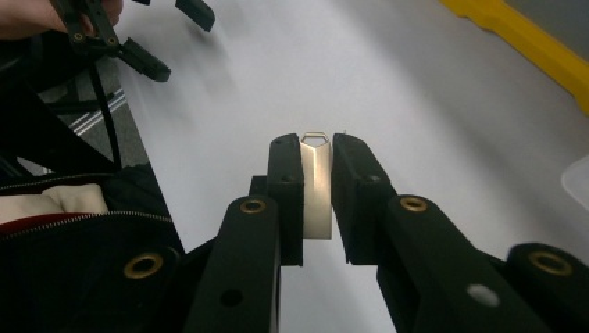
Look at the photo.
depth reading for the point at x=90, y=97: 133.7 cm
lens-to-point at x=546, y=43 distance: 20.8 cm
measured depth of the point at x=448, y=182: 22.4 cm
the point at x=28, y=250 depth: 24.0 cm
